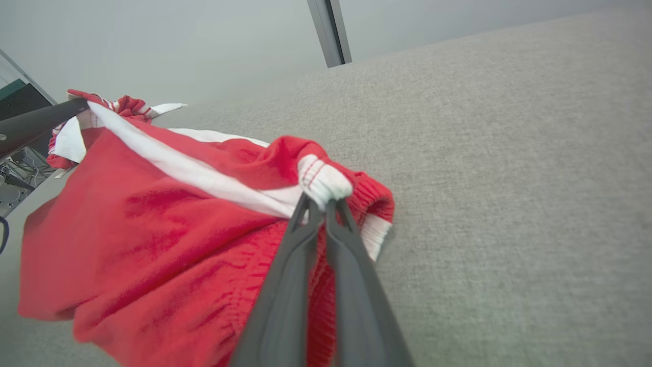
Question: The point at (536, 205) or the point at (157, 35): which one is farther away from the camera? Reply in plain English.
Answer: The farther one is the point at (157, 35).

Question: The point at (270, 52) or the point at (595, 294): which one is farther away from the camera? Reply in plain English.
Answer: The farther one is the point at (270, 52).

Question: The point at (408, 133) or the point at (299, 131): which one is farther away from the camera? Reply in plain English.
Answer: The farther one is the point at (299, 131).

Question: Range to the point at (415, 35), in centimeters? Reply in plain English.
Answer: Maybe 53.3 centimetres.

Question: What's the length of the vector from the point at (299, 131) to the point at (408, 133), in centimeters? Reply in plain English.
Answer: Around 9.6 centimetres.

